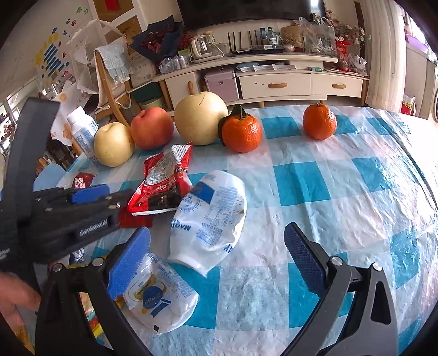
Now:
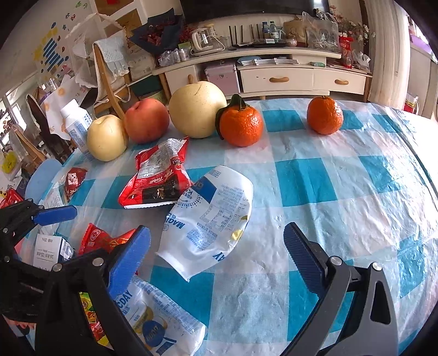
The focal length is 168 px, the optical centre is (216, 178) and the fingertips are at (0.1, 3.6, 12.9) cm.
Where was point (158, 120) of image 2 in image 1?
[163, 128]
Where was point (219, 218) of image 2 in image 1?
[221, 216]
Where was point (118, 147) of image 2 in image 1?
[125, 153]
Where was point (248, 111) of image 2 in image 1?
[248, 120]
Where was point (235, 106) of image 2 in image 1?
[236, 116]
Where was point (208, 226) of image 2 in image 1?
[213, 224]
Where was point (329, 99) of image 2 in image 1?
[323, 106]
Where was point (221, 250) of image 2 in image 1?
[229, 243]
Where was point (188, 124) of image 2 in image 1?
[193, 132]
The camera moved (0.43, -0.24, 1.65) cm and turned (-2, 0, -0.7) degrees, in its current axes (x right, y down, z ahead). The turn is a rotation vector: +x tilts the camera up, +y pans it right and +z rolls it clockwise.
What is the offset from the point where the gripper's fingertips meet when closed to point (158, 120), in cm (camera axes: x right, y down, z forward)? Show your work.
In image 1: (163, 128)
Lens distortion: small
Corrected for the turn = (163, 128) rotated by (2, 0, 0.7) degrees = (163, 121)
Shift in x = 163 - 158 = 5 px, too small to triangulate
Estimated depth ≈ 23.5 cm
Right of the camera ≈ -8.9 cm
Down from the camera ≈ -8.8 cm
Offset = (right, down, depth) - fingertips = (-8.9, -8.8, 23.5) - (0.1, 3.6, 12.9) = (-9.0, -12.4, 10.6) cm
Between the fingers? no
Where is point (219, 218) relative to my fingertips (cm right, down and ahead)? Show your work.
In image 1: (221, 216)
Lens distortion: small
Corrected for the turn = (221, 216) rotated by (2, 0, 0.7) degrees = (221, 210)
Shift in y = 210 - 218 = -8 px, too small to triangulate
Estimated depth ≈ 11.9 cm
Right of the camera = (x - centre x) · depth / focal length = (219 - 216) · 11.9 / 168 = 0.2 cm
Down from the camera = (y - centre y) · depth / focal length = (218 - 178) · 11.9 / 168 = 2.8 cm
Offset = (right, down, depth) - fingertips = (0.2, 2.8, 11.9) - (0.1, 3.6, 12.9) = (0.1, -0.8, -1.0) cm
Between the fingers? yes
